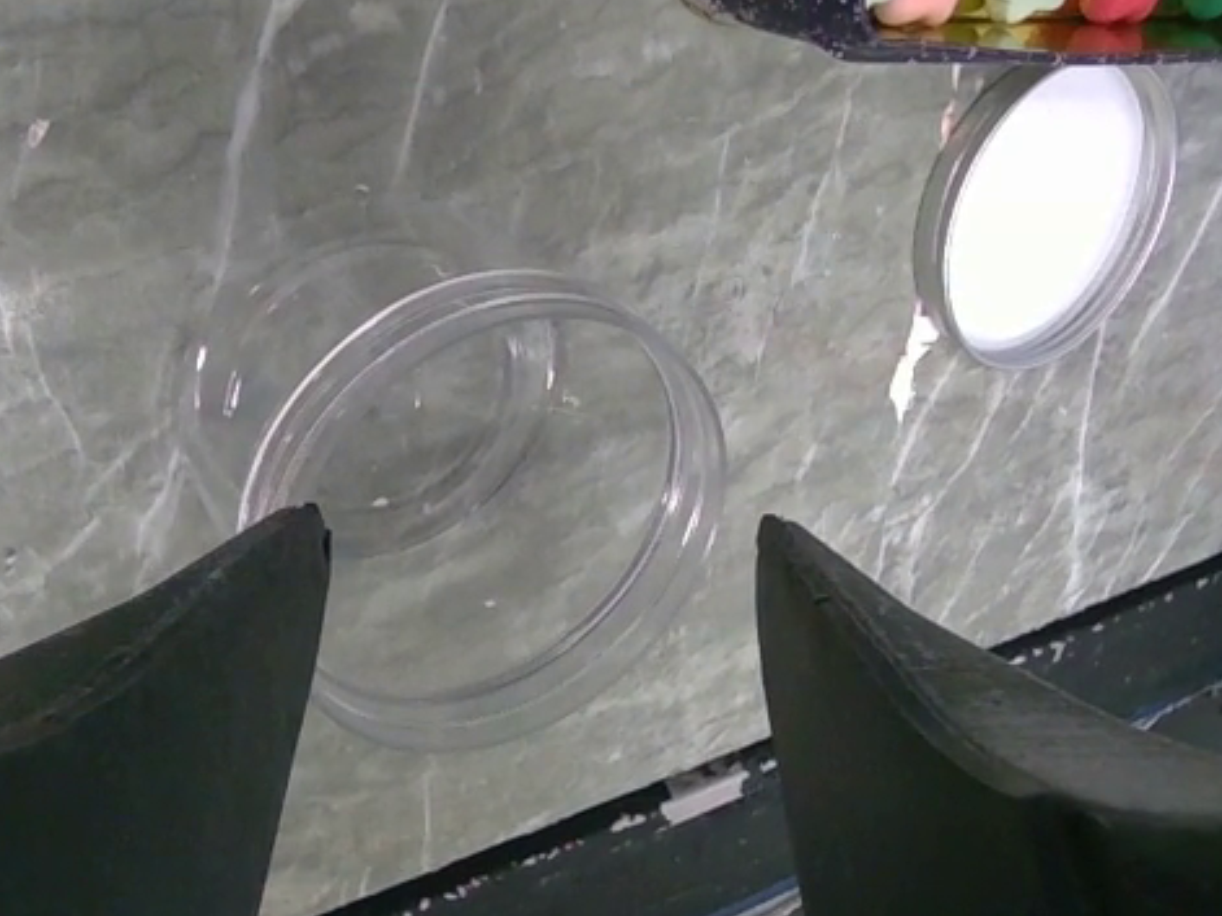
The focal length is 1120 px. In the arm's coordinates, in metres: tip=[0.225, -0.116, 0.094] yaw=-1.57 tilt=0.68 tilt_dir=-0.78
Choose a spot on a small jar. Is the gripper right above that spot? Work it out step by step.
Small jar: at (437, 393)
Going straight down, the gripper lands at: (332, 332)
Gap right in the image ≈ 0.021 m
Gap up in the image ≈ -0.018 m
Image right, in the arm's axes = (cos(yaw), sin(yaw)) = (cos(-1.57), sin(-1.57)) = (0.001, -1.000)
Image up, in the arm's axes = (-sin(yaw), cos(yaw)) = (1.000, 0.001)
Move = gap right · image right + gap up · image up = 0.021 · (0.001, -1.000) + (-0.018) · (1.000, 0.001) = (-0.018, -0.021) m
Target = tip + move = (0.225, -0.116) + (-0.018, -0.021) = (0.207, -0.137) m
Length of the move = √((-0.018)² + (-0.021)²) = 0.028 m
Lined up (within 0.02 m)? 0.028 ≥ 0.02, so no
